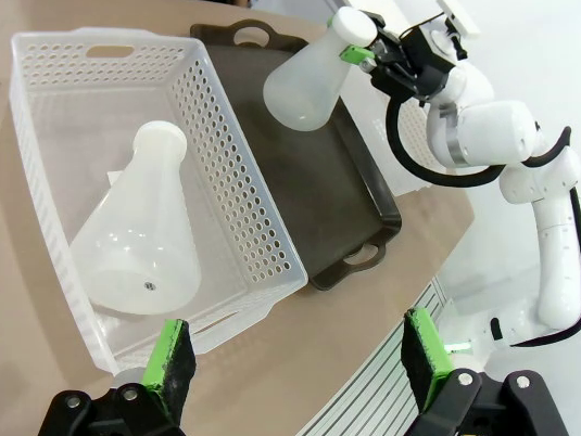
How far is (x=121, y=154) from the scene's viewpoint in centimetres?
36.4

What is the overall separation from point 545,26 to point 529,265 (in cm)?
101.4

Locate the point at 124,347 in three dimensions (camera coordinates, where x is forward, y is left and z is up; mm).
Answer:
(302, 141, -111)

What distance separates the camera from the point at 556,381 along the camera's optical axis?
4.716 ft

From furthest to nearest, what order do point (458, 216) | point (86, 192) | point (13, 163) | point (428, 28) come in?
point (458, 216), point (428, 28), point (86, 192), point (13, 163)

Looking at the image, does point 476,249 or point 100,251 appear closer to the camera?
point 100,251

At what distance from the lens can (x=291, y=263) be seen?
381mm

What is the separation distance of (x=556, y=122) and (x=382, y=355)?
121.0 cm

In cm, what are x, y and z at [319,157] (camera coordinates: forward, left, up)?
(59.7, -4.5, 9.2)

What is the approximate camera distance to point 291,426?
1.284 ft

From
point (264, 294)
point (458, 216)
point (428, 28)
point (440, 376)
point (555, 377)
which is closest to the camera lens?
point (440, 376)

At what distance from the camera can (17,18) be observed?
0.315m

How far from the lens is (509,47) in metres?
1.306

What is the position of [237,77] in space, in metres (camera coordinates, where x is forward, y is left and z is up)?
(0.532, 0.075, 0.200)

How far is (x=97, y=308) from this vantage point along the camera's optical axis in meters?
0.299

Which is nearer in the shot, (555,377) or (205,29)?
(205,29)

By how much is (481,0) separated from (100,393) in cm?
173.8

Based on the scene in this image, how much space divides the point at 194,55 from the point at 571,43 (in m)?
1.495

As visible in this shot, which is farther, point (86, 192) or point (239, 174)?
point (239, 174)

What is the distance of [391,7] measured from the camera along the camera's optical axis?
4.542 feet

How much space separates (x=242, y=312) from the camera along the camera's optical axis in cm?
32.6

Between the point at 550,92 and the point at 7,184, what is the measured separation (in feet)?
5.488

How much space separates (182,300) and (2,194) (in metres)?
0.181
